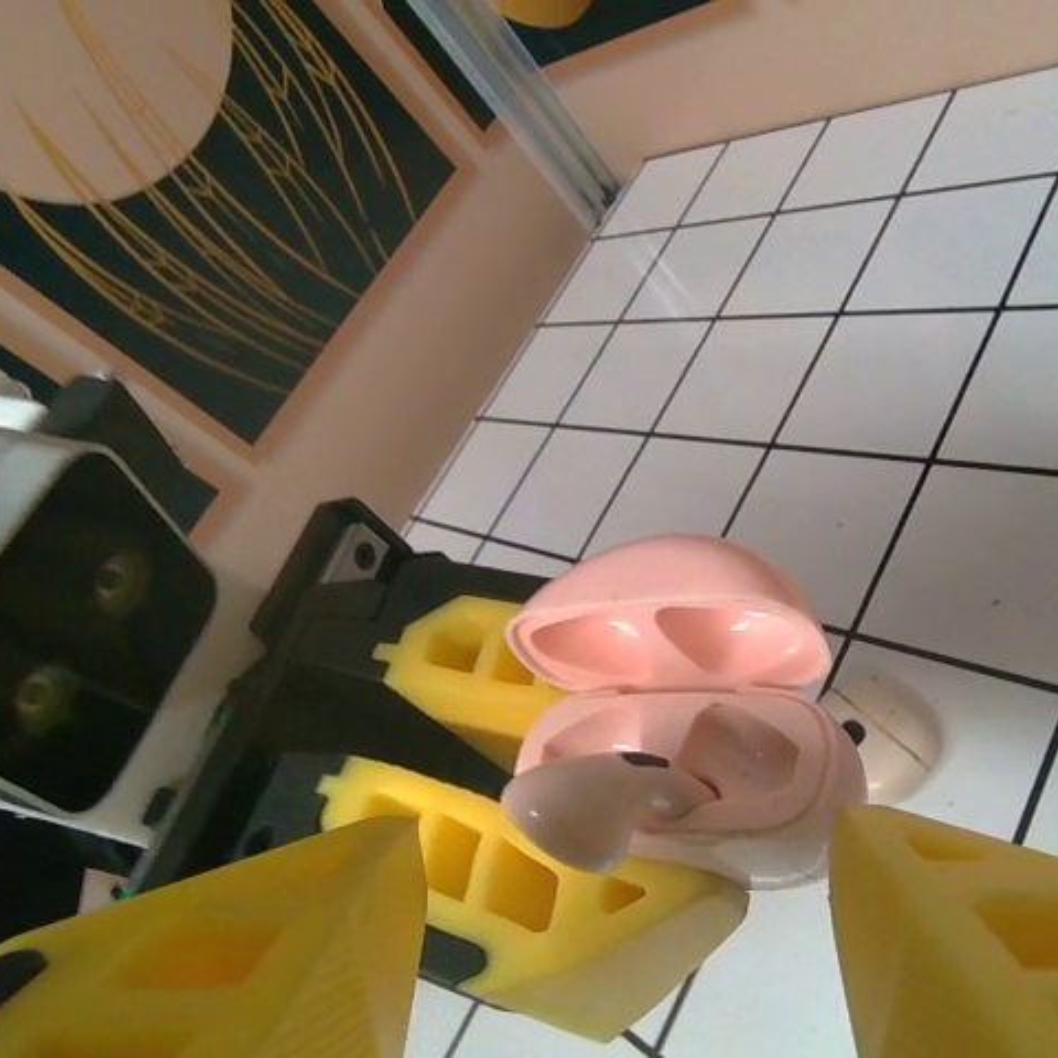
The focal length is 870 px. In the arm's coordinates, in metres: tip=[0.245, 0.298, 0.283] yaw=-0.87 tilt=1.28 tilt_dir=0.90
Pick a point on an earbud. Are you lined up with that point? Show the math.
Earbud: at (583, 805)
Going straight down, the gripper lands: below the picture
Gap right in the picture ≈ -0.006 m
Gap up in the picture ≈ 0.007 m
Picture right, in the arm's axes = (cos(yaw), sin(yaw)) = (cos(-0.87), sin(-0.87)) = (0.645, -0.764)
Picture up, in the arm's axes = (-sin(yaw), cos(yaw)) = (0.764, 0.645)
Move = gap right × picture right + gap up × picture up = -0.006 × (0.645, -0.764) + 0.007 × (0.764, 0.645) = (0.001, 0.009) m
Target = tip + move = (0.245, 0.298) + (0.001, 0.009) = (0.246, 0.307) m
Length of the move = √(0.001² + 0.009²) = 0.009 m
Lined up (within 0.02 m)? 0.009 < 0.02, so yes
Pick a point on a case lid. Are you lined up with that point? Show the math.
Case lid: at (660, 611)
Going straight down, the gripper lands: below the picture
Gap right in the picture ≈ 0.005 m
Gap up in the picture ≈ 0.032 m
Picture right, in the arm's axes = (cos(yaw), sin(yaw)) = (cos(-0.87), sin(-0.87)) = (0.645, -0.764)
Picture up, in the arm's axes = (-sin(yaw), cos(yaw)) = (0.764, 0.645)
Move = gap right × picture right + gap up × picture up = 0.005 × (0.645, -0.764) + 0.032 × (0.764, 0.645) = (0.028, 0.017) m
Target = tip + move = (0.245, 0.298) + (0.028, 0.017) = (0.273, 0.315) m
Length of the move = √(0.028² + 0.017²) = 0.033 m
Lined up (within 0.02 m)? 0.033 ≥ 0.02, so no
